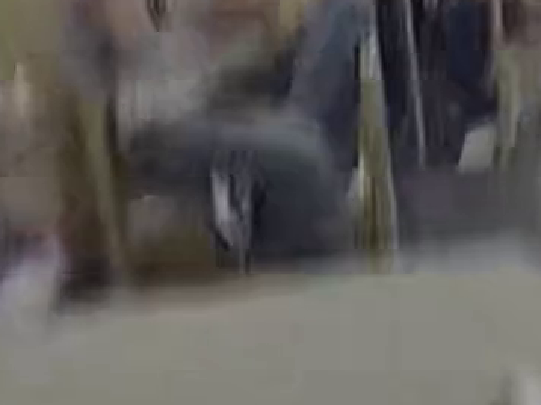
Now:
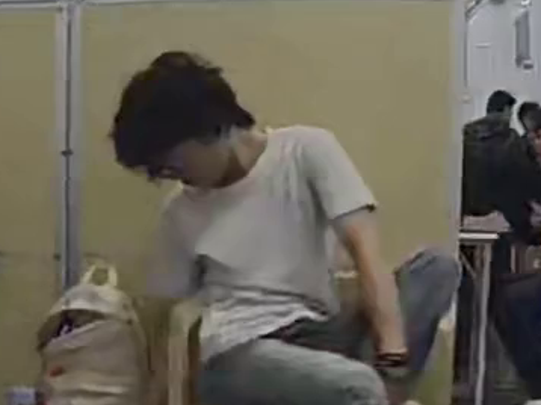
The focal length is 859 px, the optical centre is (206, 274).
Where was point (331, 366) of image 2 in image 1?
[258, 131]
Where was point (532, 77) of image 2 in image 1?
out of view
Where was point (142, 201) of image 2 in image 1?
out of view
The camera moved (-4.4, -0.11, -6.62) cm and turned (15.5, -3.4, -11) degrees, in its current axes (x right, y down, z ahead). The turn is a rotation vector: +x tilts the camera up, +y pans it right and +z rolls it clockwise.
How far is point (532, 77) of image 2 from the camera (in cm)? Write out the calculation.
In image 1: out of view, so can't triangulate
Estimated depth ≈ 728.8 cm
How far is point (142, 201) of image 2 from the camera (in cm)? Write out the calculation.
In image 1: out of view, so can't triangulate
Estimated depth ≈ 218.5 cm
